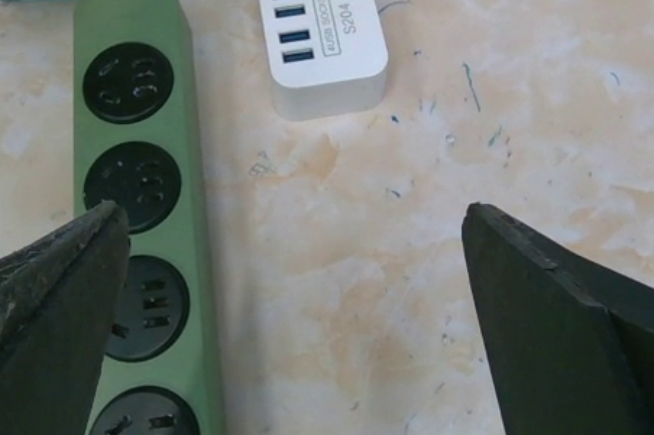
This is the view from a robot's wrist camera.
### In an unaltered print of this photo, which half, right or left, should you tell a friend to check for the dark green power strip near [156, 432]?
Left

### Coming at the white power strip near [327, 52] from the side opposite the dark green power strip near [156, 432]: is that the left or right in the camera image?
Right

